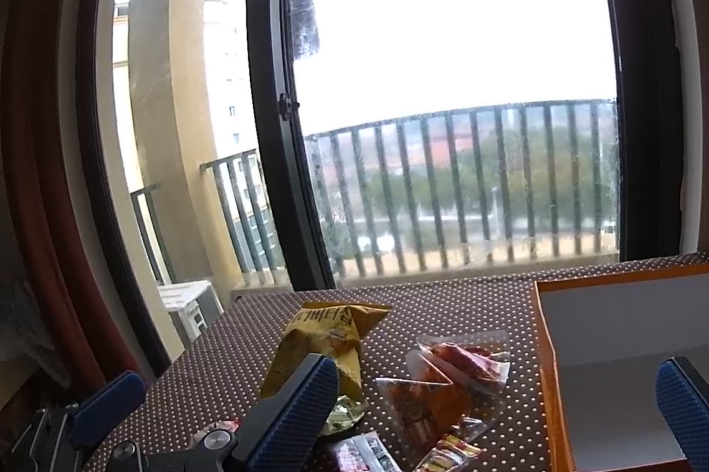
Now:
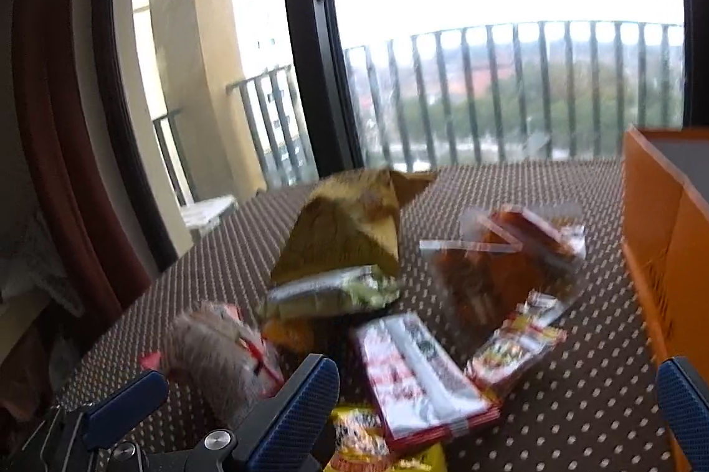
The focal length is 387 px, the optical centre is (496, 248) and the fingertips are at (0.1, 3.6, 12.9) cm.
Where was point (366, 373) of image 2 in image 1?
out of view
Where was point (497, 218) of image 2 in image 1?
[435, 354]
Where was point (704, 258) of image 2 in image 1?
[555, 413]
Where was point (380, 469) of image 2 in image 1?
out of view
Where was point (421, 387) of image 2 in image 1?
out of view
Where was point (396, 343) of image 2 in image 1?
[362, 457]
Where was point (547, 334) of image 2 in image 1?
[472, 449]
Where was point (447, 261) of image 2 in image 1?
[397, 393]
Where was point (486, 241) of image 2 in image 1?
[425, 378]
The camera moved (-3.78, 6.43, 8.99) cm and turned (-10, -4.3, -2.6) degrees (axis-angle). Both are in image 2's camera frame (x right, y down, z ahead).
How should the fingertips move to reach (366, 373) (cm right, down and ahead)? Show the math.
Same point in image 1: out of view, so can't triangulate
Depth: about 20.7 cm
Right of the camera: about -7.5 cm
Down from the camera: about 7.3 cm
From the fingertips = (right, down, depth) - fingertips = (-7.5, 7.3, 20.7) - (0.1, 3.6, 12.9) = (-7.6, 3.7, 7.8) cm
Between the fingers? no
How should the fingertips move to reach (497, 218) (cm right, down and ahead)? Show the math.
Same point in image 1: (435, 354)
Lens distortion: too large to triangulate
Depth: about 31.8 cm
Right of the camera = (x - centre x) * depth / focal length = (497 - 496) * 31.8 / 387 = 0.1 cm
Down from the camera = (y - centre y) * depth / focal length = (218 - 248) * 31.8 / 387 = -2.5 cm
From the fingertips = (right, down, depth) - fingertips = (0.1, -2.5, 31.8) - (0.1, 3.6, 12.9) = (0.0, -6.1, 18.9) cm
Between the fingers? no
